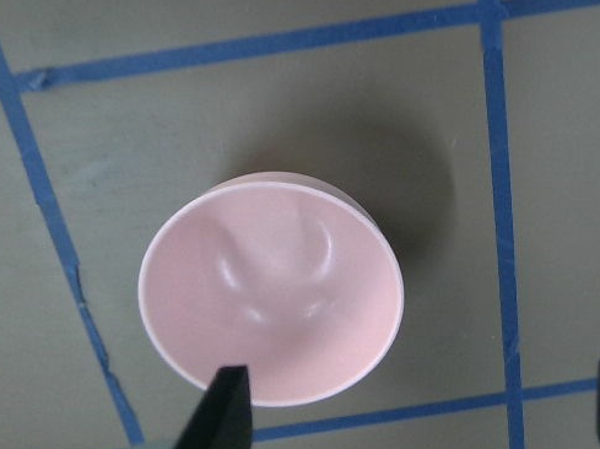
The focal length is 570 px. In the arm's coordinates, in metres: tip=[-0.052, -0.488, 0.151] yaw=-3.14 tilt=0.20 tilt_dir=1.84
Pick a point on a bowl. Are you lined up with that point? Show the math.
Bowl: at (273, 276)
Going straight down, the gripper lands at: (386, 196)
Error right in the picture ≈ -0.064 m
Error up in the picture ≈ -0.046 m
Picture right, in the arm's axes = (cos(yaw), sin(yaw)) = (cos(-3.14), sin(-3.14)) = (-1.000, -0.002)
Picture up, in the arm's axes = (-sin(yaw), cos(yaw)) = (0.002, -1.000)
Move = error right × picture right + error up × picture up = -0.064 × (-1.000, -0.002) + (-0.046) × (0.002, -1.000) = (0.064, 0.046) m
Target = tip + move = (-0.052, -0.488) + (0.064, 0.046) = (0.012, -0.442) m
Distance to move = √(0.064² + 0.046²) = 0.079 m
Lined up (within 0.02 m)? 0.079 ≥ 0.02, so no
